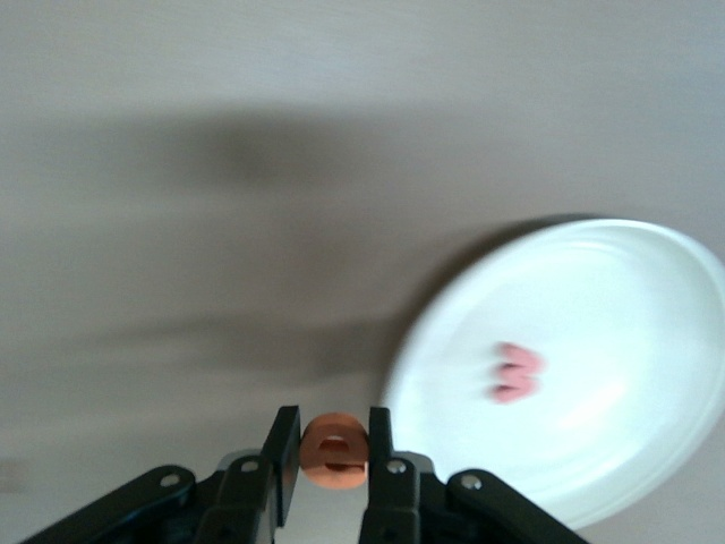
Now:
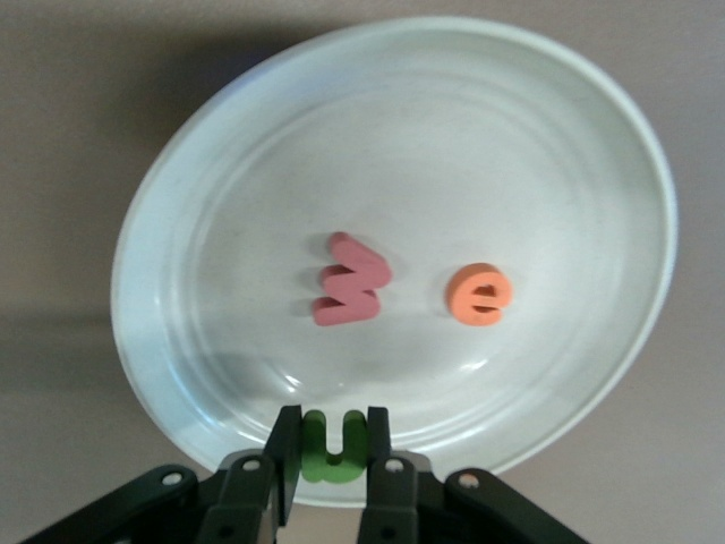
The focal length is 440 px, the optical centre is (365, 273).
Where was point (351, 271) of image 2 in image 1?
[519, 368]
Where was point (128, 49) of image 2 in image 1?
[376, 264]
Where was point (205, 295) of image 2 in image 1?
[425, 399]
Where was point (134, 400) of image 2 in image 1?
hidden
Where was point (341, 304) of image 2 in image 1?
[512, 388]
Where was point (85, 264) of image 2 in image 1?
[344, 393]
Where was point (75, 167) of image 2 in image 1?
[343, 335]
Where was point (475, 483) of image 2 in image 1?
on the gripper
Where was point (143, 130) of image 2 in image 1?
[383, 306]
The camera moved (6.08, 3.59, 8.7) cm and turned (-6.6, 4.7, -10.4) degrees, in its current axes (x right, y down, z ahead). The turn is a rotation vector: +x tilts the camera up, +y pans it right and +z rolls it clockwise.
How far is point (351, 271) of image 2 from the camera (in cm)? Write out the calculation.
Same point in image 1: (519, 368)
Lens distortion: small
With the camera's turn undone = (519, 368) rotated by (6.6, -4.7, 10.4) degrees = (463, 336)
Disparity in x = 463 - 351 = 112 px
Pixels from centre = 463 - 365 = 98 px
Depth = (focal length * move right - pixels from centre * move ahead) / disparity = (440 * 6.08 - 98 * 8.7) / 112 = (2675.2 - 852.6) / 112 = 1822.6 / 112 = 16.3 cm
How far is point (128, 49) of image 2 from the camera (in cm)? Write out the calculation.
Same point in image 1: (376, 264)
Lens distortion: small
With the camera's turn undone = (376, 264) rotated by (6.6, -4.7, 10.4) degrees = (346, 212)
Disparity in x = 346 - 128 = 218 px
Pixels from centre = 346 - 365 = -19 px
Depth = (focal length * move right - pixels from centre * move ahead) / disparity = (440 * 6.08 - (-19) * 8.7) / 218 = (2675.2 - (-165.3)) / 218 = 2840.5 / 218 = 13.0 cm
